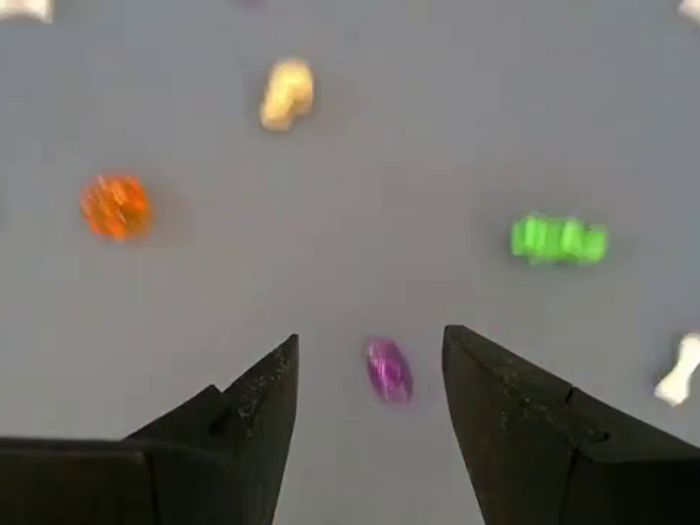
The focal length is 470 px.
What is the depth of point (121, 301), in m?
0.172
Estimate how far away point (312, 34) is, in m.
0.191
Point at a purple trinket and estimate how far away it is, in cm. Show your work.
Pixel: (385, 369)
Endpoints: (389, 339), (389, 401)
Size in the image = 401 - 339 = 62 px
Real size ≈ 2.2 cm
Depth = focal length * real size / size in the image = 470 * 2.2 / 62 = 16.7 cm
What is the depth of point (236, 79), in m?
0.187
